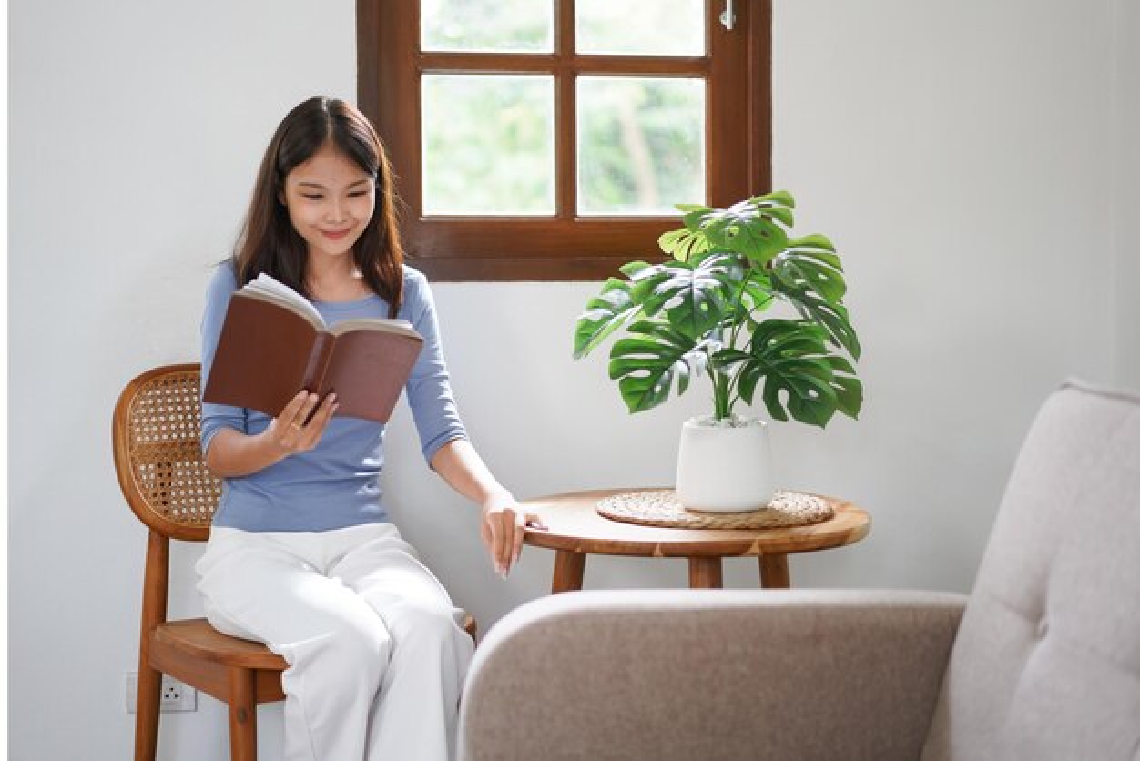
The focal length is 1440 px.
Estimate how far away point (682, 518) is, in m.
2.088
